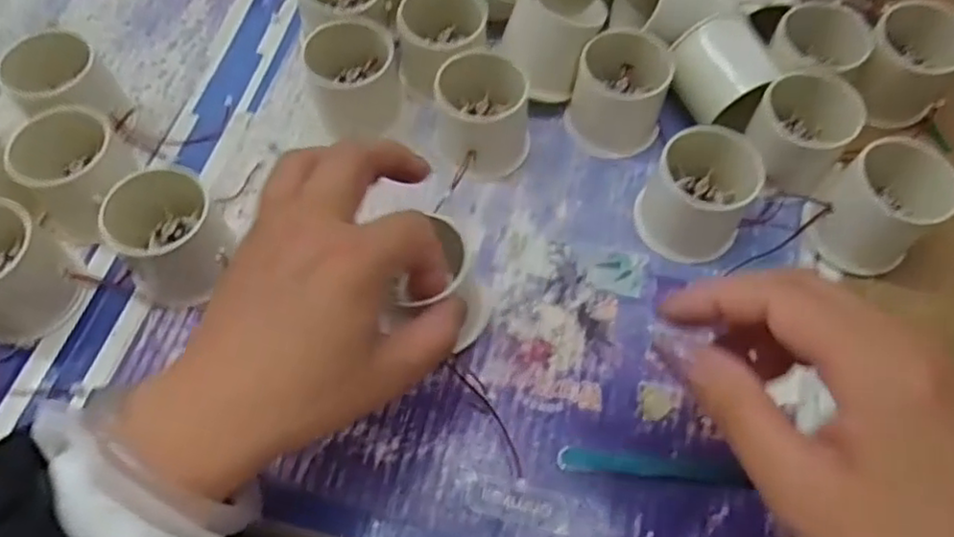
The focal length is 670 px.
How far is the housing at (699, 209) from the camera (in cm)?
35.6
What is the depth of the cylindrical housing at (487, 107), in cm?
38.3
